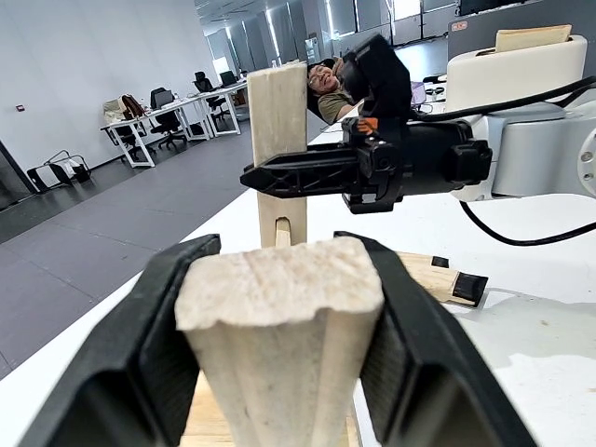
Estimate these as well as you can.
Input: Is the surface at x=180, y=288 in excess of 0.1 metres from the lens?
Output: Nope
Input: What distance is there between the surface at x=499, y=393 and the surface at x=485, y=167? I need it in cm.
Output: 18 centimetres
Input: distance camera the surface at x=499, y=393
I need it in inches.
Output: 2 inches
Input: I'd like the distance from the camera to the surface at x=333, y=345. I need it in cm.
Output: 6 centimetres
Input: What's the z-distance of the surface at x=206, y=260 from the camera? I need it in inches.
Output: 3 inches
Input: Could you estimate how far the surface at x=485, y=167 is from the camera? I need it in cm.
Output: 19 centimetres
